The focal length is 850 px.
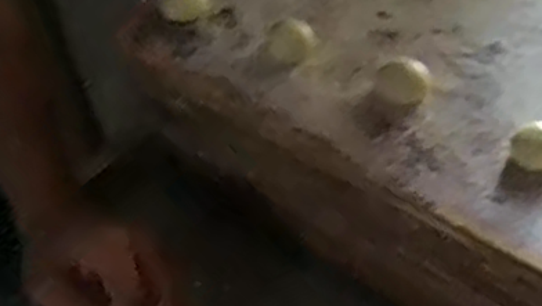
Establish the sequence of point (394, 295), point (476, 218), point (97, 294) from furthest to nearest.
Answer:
point (394, 295) → point (97, 294) → point (476, 218)

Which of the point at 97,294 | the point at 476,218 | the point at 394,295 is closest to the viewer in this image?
the point at 476,218

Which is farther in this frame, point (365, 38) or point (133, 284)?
point (365, 38)

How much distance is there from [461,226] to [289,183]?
0.144 metres

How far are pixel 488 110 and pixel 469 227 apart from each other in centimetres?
9.7

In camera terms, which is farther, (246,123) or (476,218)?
(246,123)

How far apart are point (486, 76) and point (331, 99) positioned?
0.104 m

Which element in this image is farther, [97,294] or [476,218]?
[97,294]

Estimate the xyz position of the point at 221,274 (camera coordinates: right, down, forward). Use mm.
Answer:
(-35, 88, 627)

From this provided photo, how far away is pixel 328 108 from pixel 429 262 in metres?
0.118

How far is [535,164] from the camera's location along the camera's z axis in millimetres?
492

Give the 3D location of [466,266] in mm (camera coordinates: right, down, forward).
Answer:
(117, 68, 503)

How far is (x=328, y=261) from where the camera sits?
23.69 inches

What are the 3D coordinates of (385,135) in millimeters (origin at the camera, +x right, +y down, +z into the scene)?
(72, -11, 533)

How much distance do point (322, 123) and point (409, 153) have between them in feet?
0.201

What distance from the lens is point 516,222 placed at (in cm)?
47.4

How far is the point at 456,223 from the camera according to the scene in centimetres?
47.9

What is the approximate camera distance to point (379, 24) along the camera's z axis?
2.018ft

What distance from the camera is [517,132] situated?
19.87 inches

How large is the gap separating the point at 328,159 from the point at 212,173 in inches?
5.26

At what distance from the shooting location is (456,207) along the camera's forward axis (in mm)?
482

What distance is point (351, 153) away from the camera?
527 mm

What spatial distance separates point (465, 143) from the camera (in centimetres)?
52.2
